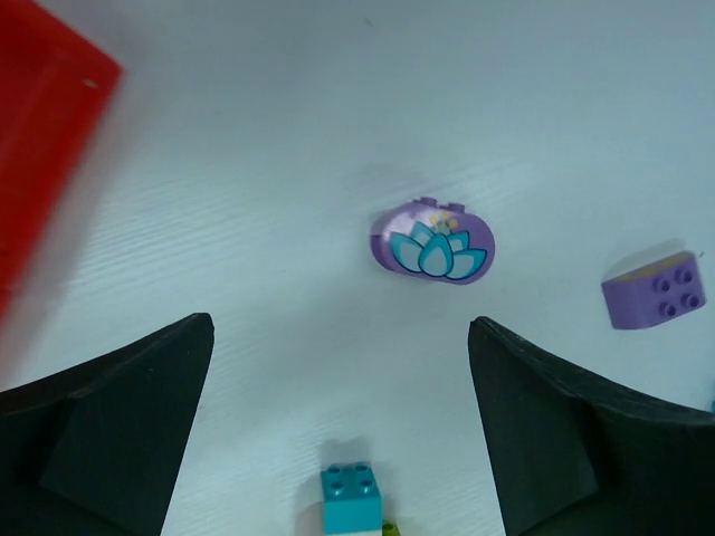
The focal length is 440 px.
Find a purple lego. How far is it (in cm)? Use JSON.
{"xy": [661, 290], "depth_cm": 26.1}
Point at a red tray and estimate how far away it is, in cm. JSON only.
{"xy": [58, 80], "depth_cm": 18.5}
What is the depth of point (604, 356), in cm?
28.3
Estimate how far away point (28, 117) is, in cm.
18.3
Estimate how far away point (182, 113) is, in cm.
23.6
